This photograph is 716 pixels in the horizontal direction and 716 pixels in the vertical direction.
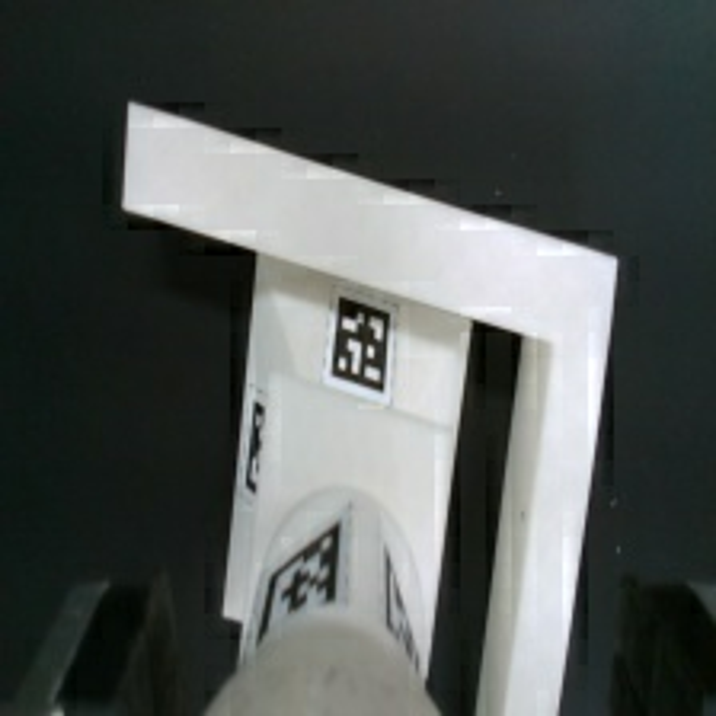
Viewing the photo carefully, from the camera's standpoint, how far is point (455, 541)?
21.3 centimetres

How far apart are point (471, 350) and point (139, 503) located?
14.2 cm

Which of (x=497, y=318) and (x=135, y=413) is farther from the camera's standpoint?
(x=135, y=413)

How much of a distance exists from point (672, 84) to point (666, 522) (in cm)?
10.2

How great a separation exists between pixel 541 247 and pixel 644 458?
0.082 meters

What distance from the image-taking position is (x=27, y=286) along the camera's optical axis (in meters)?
0.202

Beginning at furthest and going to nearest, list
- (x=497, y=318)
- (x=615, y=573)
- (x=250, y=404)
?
1. (x=615, y=573)
2. (x=250, y=404)
3. (x=497, y=318)

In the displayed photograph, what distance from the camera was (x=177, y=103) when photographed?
197 millimetres

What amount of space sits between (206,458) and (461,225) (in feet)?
0.381

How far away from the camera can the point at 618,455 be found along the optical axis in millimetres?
212

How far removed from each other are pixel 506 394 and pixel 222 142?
12.3 centimetres

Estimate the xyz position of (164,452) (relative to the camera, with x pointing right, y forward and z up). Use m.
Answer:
(-0.082, 0.208, -0.023)

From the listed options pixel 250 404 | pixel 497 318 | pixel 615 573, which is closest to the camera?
pixel 497 318

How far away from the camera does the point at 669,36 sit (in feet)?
0.653

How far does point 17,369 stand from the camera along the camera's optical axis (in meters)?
0.204

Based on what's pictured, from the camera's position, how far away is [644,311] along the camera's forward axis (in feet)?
0.682

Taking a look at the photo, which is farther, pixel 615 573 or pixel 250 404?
pixel 615 573

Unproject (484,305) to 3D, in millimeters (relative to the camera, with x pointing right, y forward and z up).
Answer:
(42, 175, 9)

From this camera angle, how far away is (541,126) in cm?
20.1

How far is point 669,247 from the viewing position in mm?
206

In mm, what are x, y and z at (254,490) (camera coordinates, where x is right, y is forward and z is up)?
(-43, 197, -30)

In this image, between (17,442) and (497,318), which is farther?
(17,442)

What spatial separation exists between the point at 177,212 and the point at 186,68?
1.73 inches
